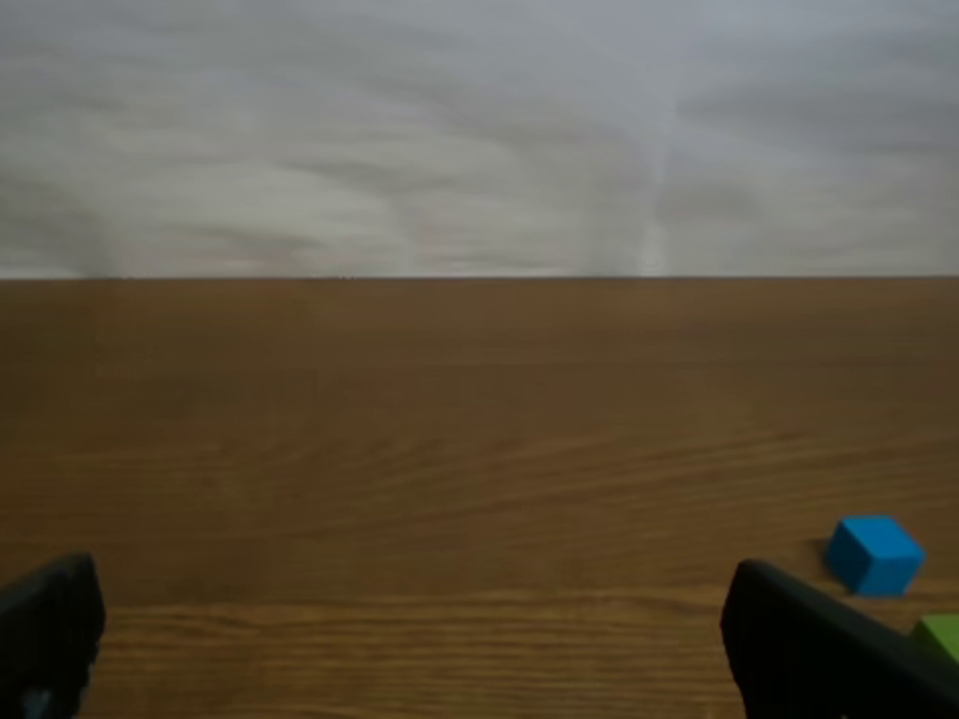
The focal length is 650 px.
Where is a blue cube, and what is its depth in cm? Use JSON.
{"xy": [874, 552], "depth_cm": 30.4}
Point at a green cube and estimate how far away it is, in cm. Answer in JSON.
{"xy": [954, 636], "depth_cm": 26.7}
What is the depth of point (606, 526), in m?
0.354
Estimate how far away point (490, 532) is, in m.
0.349
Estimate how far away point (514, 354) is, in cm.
51.5
